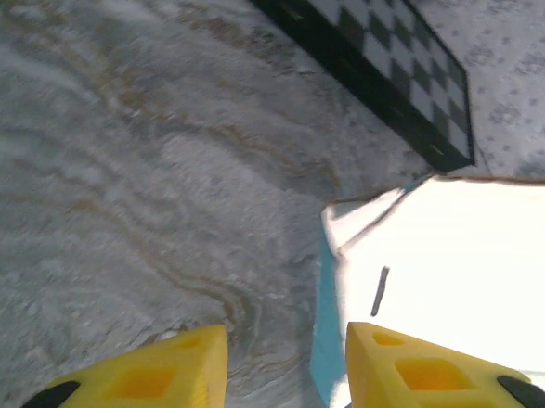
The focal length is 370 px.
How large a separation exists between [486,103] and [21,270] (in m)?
0.737

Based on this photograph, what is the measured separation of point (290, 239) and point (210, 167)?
81 mm

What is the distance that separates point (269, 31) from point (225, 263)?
0.224 metres

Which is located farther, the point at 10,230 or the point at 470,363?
the point at 10,230

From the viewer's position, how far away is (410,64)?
1.369 ft

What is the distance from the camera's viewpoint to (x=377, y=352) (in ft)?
0.235

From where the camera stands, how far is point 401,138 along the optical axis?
437mm

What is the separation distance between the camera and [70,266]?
182 mm

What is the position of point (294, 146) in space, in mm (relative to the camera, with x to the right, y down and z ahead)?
(19, -49, 312)

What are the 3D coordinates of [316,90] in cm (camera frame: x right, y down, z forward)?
(4.3, -11.1, 35.5)

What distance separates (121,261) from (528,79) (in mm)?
698

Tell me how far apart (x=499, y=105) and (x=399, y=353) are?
2.360 ft

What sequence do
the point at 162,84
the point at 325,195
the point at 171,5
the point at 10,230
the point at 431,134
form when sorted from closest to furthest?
1. the point at 10,230
2. the point at 162,84
3. the point at 171,5
4. the point at 325,195
5. the point at 431,134

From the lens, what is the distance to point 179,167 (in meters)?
0.237

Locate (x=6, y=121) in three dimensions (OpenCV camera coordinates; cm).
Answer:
(-13.2, -4.1, 18.3)

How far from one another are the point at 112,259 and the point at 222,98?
0.473 ft

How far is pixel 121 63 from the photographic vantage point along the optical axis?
232 mm

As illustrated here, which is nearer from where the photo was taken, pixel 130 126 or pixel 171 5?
pixel 130 126

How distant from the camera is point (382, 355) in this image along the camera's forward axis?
0.071m

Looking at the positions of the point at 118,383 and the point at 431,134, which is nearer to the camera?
the point at 118,383

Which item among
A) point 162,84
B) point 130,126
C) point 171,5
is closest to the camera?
point 130,126

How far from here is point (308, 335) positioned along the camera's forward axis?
0.862 ft

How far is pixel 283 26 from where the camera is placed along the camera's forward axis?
0.344 m
